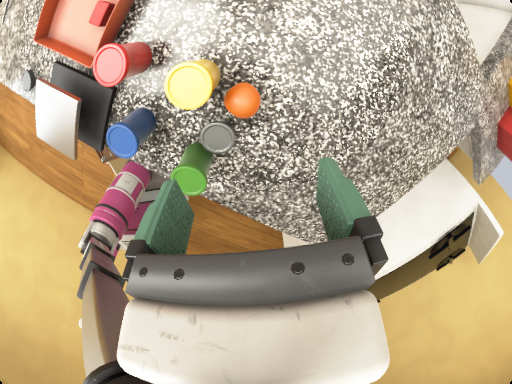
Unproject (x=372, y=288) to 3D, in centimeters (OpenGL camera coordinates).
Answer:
(79.9, -66.1, -102.9)

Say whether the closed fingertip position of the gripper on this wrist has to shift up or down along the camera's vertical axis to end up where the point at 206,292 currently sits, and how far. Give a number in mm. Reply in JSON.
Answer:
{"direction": "down", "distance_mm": 35}

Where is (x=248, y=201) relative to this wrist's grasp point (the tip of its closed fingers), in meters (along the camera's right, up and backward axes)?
(-0.013, -0.025, -0.333)

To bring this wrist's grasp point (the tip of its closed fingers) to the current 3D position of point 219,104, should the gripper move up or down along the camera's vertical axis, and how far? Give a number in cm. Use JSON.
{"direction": "up", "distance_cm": 14.9}

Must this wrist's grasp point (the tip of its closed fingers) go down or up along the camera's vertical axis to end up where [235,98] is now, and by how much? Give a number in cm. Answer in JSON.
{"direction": "up", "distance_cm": 13.0}

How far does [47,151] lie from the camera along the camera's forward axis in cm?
121.7

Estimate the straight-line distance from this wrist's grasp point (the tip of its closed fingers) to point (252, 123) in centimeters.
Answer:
23.2

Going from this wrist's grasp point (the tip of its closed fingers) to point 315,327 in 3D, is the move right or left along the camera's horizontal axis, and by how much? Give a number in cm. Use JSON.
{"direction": "right", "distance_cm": 2.2}

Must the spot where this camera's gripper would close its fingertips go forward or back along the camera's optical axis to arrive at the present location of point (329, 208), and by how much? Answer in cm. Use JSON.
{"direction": "back", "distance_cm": 2.8}

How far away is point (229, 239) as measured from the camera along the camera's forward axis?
2228mm

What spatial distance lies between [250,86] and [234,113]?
48mm

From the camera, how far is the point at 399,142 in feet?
1.134

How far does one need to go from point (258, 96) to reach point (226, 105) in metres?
0.050

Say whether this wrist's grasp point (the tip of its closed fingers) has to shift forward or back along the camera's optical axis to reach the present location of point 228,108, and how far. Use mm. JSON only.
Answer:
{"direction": "forward", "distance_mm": 135}

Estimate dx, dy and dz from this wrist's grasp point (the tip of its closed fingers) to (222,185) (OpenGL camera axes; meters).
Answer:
(-0.071, 0.013, -0.296)

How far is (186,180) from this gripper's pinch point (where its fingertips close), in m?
0.211

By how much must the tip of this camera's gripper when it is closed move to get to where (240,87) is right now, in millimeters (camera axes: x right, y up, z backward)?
(-18, 150, -118)

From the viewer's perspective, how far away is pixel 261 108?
31.0 centimetres

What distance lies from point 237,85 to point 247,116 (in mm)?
51

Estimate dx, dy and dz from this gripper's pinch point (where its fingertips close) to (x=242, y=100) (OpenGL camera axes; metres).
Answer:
(-0.014, 0.127, -0.117)
